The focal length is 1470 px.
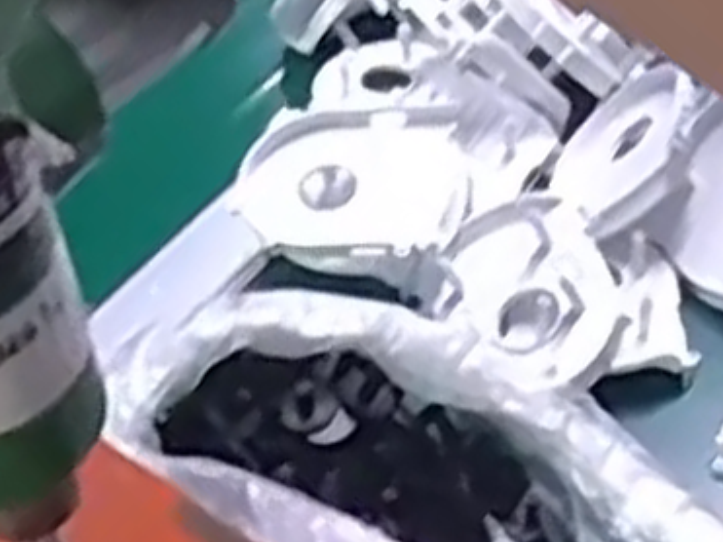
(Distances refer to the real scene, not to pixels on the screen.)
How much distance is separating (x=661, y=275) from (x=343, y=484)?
152mm

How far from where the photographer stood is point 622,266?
54.7 cm

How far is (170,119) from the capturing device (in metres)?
0.701

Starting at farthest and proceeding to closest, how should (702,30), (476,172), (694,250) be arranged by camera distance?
(476,172) → (694,250) → (702,30)

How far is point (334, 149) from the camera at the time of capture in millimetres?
567

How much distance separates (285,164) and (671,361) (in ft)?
0.538

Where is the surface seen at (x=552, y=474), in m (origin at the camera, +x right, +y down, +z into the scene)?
(0.063, 0.067, 0.480)

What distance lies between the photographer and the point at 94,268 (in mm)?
711

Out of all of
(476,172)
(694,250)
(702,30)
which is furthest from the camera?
(476,172)

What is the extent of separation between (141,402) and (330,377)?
2.88 inches

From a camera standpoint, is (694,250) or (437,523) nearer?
(437,523)

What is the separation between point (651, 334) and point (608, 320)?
1.08 inches

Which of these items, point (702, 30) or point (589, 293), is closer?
point (702, 30)

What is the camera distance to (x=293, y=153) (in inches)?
22.24

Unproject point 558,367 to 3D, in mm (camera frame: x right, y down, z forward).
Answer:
(66, 33, 494)

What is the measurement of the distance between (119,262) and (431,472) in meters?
0.272

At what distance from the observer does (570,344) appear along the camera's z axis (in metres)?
0.501

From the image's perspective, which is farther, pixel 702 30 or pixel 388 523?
pixel 388 523

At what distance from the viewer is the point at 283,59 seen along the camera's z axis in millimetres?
686

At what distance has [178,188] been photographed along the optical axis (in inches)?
28.18

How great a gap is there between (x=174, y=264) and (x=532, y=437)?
157 millimetres

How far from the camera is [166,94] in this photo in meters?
0.694

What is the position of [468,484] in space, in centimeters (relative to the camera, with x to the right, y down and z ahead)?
(3.5, 7.1, 48.6)
